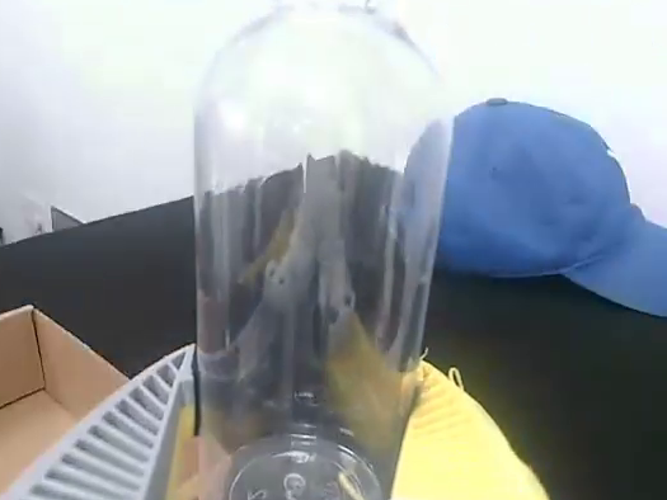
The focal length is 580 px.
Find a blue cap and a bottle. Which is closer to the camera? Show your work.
Blue cap: pixel (538, 204), depth ≈ 48.8 cm
Bottle: pixel (320, 100), depth ≈ 8.9 cm
Compare the depths: 8.9 < 48.8
Answer: bottle
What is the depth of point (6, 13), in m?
1.15
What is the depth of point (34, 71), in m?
1.16
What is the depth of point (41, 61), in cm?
113.3
